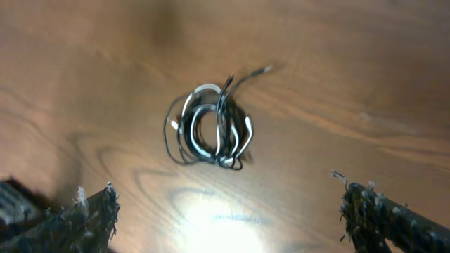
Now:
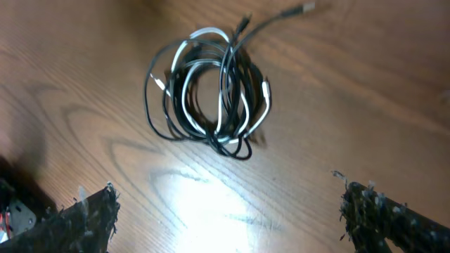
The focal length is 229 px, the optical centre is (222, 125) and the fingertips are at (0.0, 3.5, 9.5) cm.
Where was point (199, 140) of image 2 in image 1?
[204, 161]
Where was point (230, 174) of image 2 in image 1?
[229, 185]
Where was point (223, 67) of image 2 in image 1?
[218, 109]
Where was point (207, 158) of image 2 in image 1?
[211, 175]
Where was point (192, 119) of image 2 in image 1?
[199, 146]
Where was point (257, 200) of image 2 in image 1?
[250, 202]
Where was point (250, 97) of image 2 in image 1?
[238, 128]
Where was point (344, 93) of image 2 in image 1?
[300, 119]
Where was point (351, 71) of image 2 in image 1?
[302, 105]
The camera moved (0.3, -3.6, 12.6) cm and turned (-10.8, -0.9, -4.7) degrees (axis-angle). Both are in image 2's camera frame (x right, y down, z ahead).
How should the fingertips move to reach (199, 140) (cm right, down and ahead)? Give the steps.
Same point in image 1: (204, 161)
Lens distortion: small
With the camera's turn undone = (204, 161) rotated by (10.8, 0.9, 4.7) degrees = (207, 116)
Disparity in y = 116 − 140 = -24 px
Pixels from centre = 116 − 125 = -9 px
Depth = (focal length × move down − pixels from centre × move ahead) / disparity = (229 × (-3.6) − (-9) × 12.6) / (-24) = (-824.4 − (-113.4)) / (-24) = -711 / (-24) = 29.6 cm
Right of the camera = (x − centre x) × depth / focal length = (199 − 222) × 29.6 / 229 = -3.0 cm
Down from the camera = (y − centre y) × depth / focal length = (140 − 125) × 29.6 / 229 = 1.9 cm
From the fingertips = (right, down, depth) − fingertips = (-3.0, 1.9, 29.6) − (0.0, 3.5, 9.5) = (-3.0, -1.6, 20.1) cm
If I closed now, would that point be between the fingertips? no
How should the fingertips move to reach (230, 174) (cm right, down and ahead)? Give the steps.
Same point in image 1: (229, 185)
Lens distortion: small
With the camera's turn undone = (229, 185) rotated by (10.8, 0.9, 4.7) degrees = (229, 141)
Disparity in y = 141 − 174 = -33 px
Pixels from centre = 141 − 125 = 16 px
Depth = (focal length × move down − pixels from centre × move ahead) / disparity = (229 × (-3.6) − 16 × 12.6) / (-33) = (-824.4 − 201.6) / (-33) = -1026 / (-33) = 31.1 cm
Right of the camera = (x − centre x) × depth / focal length = (230 − 222) × 31.1 / 229 = 1.1 cm
Down from the camera = (y − centre y) × depth / focal length = (174 − 125) × 31.1 / 229 = 6.7 cm
From the fingertips = (right, down, depth) − fingertips = (1.1, 6.7, 31.1) − (0.0, 3.5, 9.5) = (1.1, 3.2, 21.6) cm
If I closed now, would that point be between the fingertips? no
